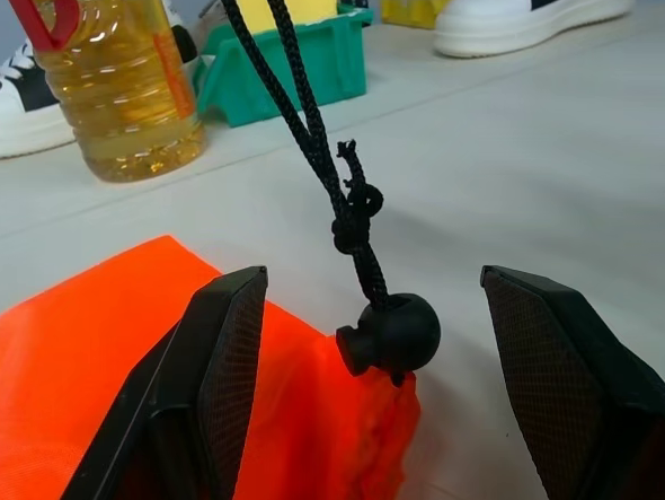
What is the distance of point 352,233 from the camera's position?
0.345ft

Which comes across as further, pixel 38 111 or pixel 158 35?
pixel 38 111

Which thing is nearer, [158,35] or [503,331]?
[503,331]

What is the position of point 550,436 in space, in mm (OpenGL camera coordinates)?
(36, -31, -73)

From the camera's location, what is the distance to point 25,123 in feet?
1.414

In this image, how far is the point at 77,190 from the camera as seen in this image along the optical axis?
349 millimetres

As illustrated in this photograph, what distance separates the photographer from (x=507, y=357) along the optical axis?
95 millimetres

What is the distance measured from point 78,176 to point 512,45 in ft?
1.496

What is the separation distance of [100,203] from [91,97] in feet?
0.259

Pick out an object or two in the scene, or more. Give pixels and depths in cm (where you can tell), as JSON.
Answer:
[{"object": "toggle", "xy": [393, 333], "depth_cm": 9.1}, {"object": "dark cord", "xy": [313, 146]}]

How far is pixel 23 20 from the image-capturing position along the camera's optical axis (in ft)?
0.988

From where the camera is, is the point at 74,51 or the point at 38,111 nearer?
the point at 74,51

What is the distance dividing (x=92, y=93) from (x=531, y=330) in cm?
34.4

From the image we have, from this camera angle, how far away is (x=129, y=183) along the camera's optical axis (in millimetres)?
345

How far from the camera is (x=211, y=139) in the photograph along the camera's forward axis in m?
0.401

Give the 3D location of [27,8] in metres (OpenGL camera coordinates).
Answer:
(-0.203, 0.161, -0.291)

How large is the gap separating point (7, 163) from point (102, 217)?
0.701 ft

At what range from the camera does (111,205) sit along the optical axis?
0.313 m
